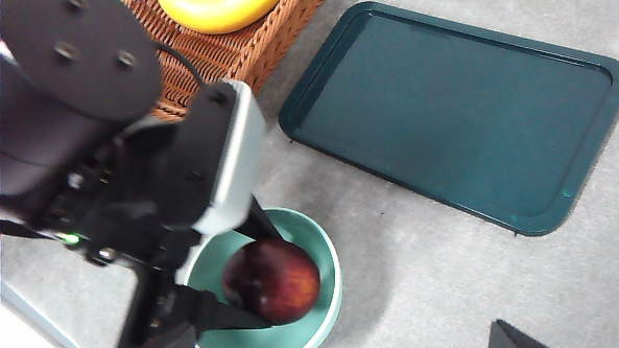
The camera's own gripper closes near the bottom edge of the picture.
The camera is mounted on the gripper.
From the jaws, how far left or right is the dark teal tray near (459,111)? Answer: Right by 10 centimetres
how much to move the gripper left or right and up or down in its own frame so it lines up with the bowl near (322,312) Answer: Left by 2 centimetres, down by 12 centimetres
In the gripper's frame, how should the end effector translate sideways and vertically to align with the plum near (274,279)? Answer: Left by 4 centimetres, down by 7 centimetres
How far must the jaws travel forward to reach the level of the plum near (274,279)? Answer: Roughly 17 centimetres
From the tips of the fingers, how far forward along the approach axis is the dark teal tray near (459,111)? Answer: Roughly 30 centimetres
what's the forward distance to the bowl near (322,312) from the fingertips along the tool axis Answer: Roughly 20 centimetres
